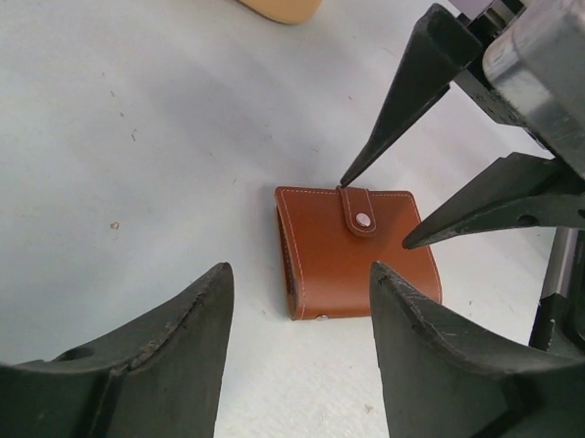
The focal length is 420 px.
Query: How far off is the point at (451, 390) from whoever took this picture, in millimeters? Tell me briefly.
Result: The point at (451, 390) has a depth from the camera of 64 mm.
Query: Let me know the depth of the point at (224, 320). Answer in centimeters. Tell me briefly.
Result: Looking through the camera, the point at (224, 320) is about 12.9 cm away.
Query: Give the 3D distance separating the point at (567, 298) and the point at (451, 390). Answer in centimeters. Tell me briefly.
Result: The point at (567, 298) and the point at (451, 390) are 34.1 cm apart.
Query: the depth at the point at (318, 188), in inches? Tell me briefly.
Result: The point at (318, 188) appears at a camera distance of 11.1 in.
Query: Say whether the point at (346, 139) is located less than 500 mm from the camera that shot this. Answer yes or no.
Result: yes
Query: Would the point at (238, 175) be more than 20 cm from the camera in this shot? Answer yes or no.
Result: yes
